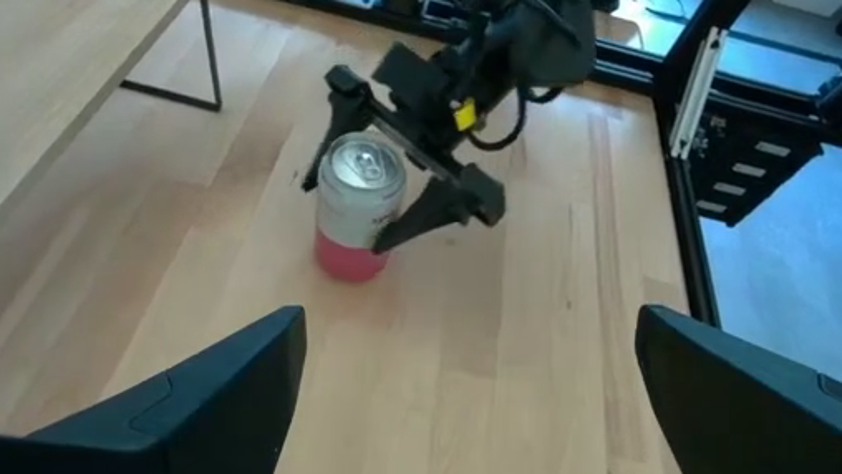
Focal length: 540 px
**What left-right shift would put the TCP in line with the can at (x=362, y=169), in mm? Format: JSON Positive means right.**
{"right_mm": -51}

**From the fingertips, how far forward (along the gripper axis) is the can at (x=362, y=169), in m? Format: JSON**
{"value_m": 0.291}

